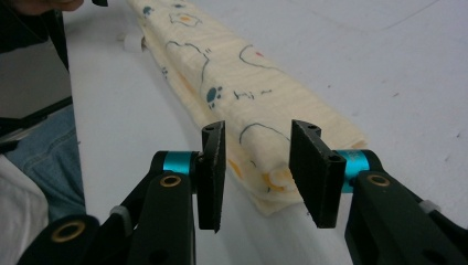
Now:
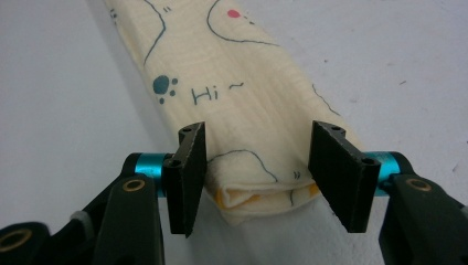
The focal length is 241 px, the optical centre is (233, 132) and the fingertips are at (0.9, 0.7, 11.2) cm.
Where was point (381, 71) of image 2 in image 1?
[376, 88]
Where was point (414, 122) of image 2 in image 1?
[408, 125]
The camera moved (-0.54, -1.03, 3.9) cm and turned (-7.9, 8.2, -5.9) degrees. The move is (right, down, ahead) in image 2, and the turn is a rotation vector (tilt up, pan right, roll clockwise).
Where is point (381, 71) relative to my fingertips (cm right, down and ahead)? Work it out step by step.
Match in image 1: (376, 88)
Lens distortion: small
Without the rotation = (376, 88) rotated by (7.9, -8.2, 5.9) degrees = (341, 70)
Parallax in x = 341 - 381 = -40 px
Pixels from centre = 341 - 233 = 108 px
Depth = (focal length * move right - pixels from centre * move ahead) / parallax = (241 * (-0.54) - 108 * 3.9) / (-40) = (-130.14 - 421.2) / (-40) = -551.34 / (-40) = 13.8 cm
Right of the camera = (x - centre x) * depth / focal length = (381 - 233) * 13.8 / 241 = 8.5 cm
Down from the camera = (y - centre y) * depth / focal length = (71 - 132) * 13.8 / 241 = -3.5 cm
From the fingertips = (right, down, depth) - fingertips = (8.5, -3.5, 13.8) - (0.9, 0.7, 11.2) = (7.6, -4.2, 2.6) cm
Would the fingertips close on that exact spot? no
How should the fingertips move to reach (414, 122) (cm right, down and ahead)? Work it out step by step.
Match in image 1: (408, 125)
Lens distortion: small
Without the rotation = (408, 125) rotated by (7.9, -8.2, 5.9) degrees = (363, 109)
Parallax in x = 363 - 414 = -51 px
Pixels from centre = 363 - 233 = 130 px
Depth = (focal length * move right - pixels from centre * move ahead) / parallax = (241 * (-0.54) - 130 * 3.9) / (-51) = (-130.14 - 507) / (-51) = -637.14 / (-51) = 12.5 cm
Right of the camera = (x - centre x) * depth / focal length = (414 - 233) * 12.5 / 241 = 9.4 cm
Down from the camera = (y - centre y) * depth / focal length = (122 - 132) * 12.5 / 241 = -0.5 cm
From the fingertips = (right, down, depth) - fingertips = (9.4, -0.5, 12.5) - (0.9, 0.7, 11.2) = (8.5, -1.2, 1.3) cm
Would the fingertips close on that exact spot? no
